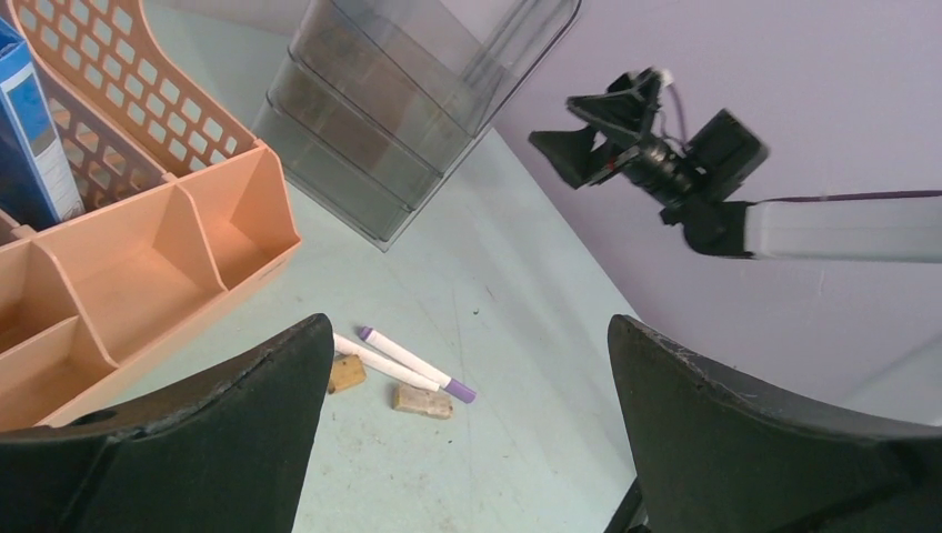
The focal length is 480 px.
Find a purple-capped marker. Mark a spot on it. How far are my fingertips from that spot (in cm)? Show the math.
Where the fingertips would meet: pixel (468, 325), depth: about 14.9 cm
Purple-capped marker: pixel (371, 335), depth: about 41.2 cm
Ahead = object depth - fingertip depth = 41.2 - 14.9 = 26.3 cm
Right of the fingertips: about -8.6 cm
Down from the fingertips: about 4.0 cm
Distance = sqrt(ahead^2 + right^2 + down^2) = sqrt(26.3^2 + (-8.6)^2 + 4.0^2) = 28.0 cm
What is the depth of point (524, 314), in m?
0.592
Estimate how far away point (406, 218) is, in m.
0.468
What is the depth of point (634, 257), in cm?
83.0
